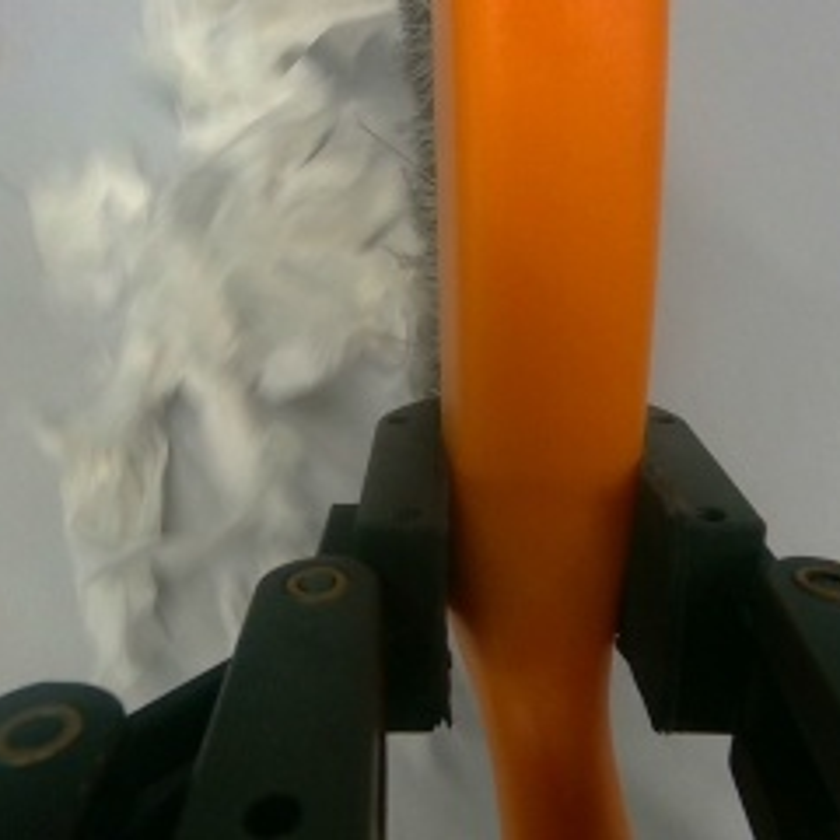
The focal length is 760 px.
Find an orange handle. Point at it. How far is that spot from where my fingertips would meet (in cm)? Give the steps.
Where the fingertips would meet: at (517, 463), depth ≈ 11.2 cm
Orange handle: at (547, 64), depth ≈ 7.3 cm
Ahead = object depth − fingertip depth = 7.3 − 11.2 = -3.9 cm
Right of the fingertips ≈ 0.0 cm
Down from the fingertips ≈ -4.1 cm
Straight-line distance = √(ahead² + right² + down²) = √((-3.9)² + 0.0² + (-4.1)²) = 5.7 cm
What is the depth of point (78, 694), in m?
0.061
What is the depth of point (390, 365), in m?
0.165
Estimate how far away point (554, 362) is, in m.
0.080
